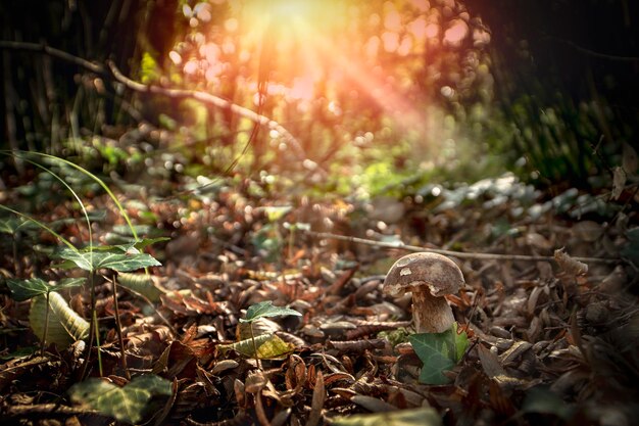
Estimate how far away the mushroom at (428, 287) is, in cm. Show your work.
Edge pixels: (382, 285), (464, 285)
Physical span ~ 8.1 cm
Span in the image = 464 - 382 = 82 px
Focal length ~ 510 px
Depth = focal length * physical span / span in the image = 510 * 8.1 / 82 = 50.4 cm
